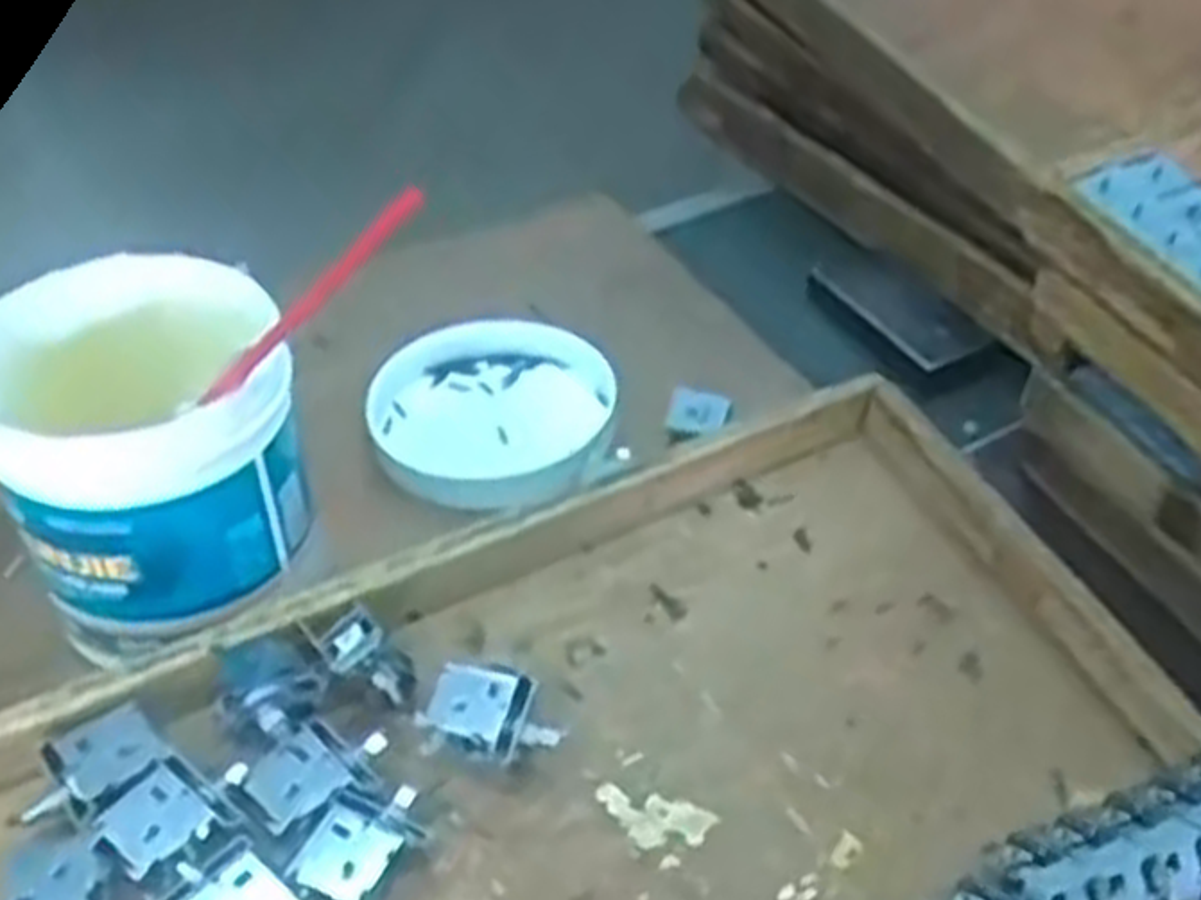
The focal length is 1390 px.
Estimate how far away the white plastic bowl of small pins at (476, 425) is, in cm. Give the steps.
Edge pixels: (364, 413), (616, 413)
Actual size ≈ 13.0 cm
Apparent size = 616 - 364 = 252 px
Distance = focal length · actual size / apparent size = 1390 · 13.0 / 252 = 71.7 cm
